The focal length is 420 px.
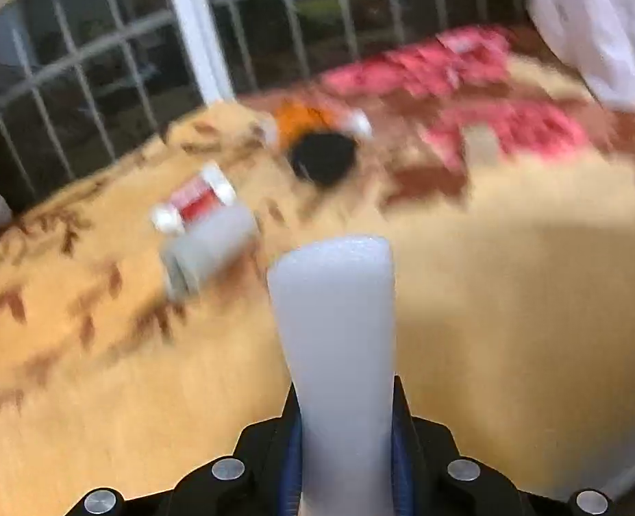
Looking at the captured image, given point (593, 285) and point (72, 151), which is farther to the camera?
point (72, 151)

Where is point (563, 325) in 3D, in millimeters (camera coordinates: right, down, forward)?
(147, 38, 220)

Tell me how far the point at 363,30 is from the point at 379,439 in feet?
2.92

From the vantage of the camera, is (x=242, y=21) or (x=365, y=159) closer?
(x=365, y=159)

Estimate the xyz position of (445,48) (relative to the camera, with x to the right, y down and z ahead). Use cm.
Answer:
(23.7, -40.8, 71.3)

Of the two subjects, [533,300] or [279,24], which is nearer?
[533,300]

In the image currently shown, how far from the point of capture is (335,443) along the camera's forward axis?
94mm

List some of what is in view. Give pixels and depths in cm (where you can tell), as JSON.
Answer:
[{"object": "white cylinder", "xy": [209, 250], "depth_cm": 31.1}, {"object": "orange wrapper", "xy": [308, 120], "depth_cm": 42.8}, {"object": "barred window", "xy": [236, 17]}, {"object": "floral blanket", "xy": [517, 271], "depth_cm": 27.0}]

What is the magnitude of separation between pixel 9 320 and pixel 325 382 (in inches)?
17.16

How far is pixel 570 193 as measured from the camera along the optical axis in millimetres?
334

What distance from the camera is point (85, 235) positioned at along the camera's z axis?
479 millimetres

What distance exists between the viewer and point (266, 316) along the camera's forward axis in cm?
28.2

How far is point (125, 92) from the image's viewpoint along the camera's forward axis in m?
0.76

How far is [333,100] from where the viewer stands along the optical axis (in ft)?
2.15

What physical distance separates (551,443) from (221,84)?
2.323 feet

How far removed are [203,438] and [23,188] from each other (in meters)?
0.89

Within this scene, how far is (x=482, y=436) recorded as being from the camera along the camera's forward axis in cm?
17.7

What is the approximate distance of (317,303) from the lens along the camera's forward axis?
0.11m
